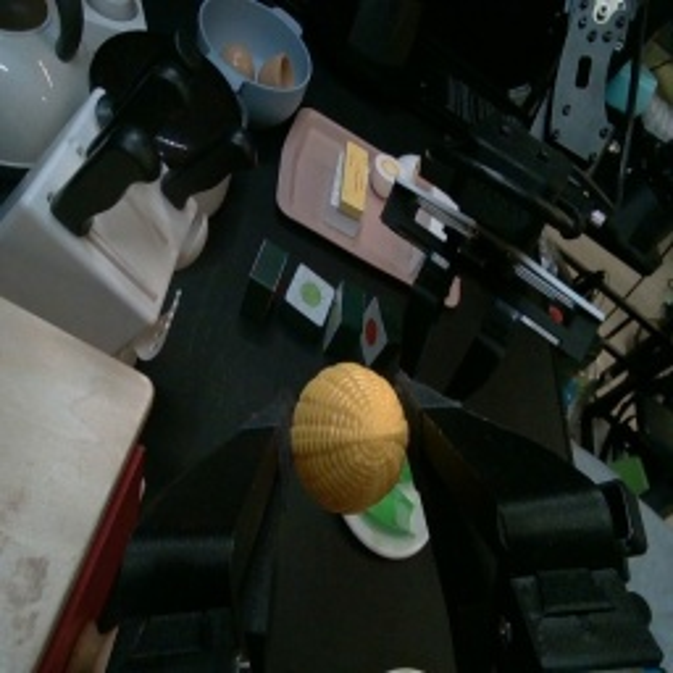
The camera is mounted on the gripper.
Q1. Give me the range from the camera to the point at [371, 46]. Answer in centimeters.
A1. 55.6 cm.

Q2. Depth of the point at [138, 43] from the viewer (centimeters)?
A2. 34.5 cm.

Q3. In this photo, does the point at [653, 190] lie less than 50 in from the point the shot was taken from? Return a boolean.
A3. True

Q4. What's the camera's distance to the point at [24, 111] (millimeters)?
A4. 298 mm.

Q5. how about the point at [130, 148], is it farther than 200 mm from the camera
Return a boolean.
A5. False

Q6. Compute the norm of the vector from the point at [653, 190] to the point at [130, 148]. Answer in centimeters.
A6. 82.2 cm.

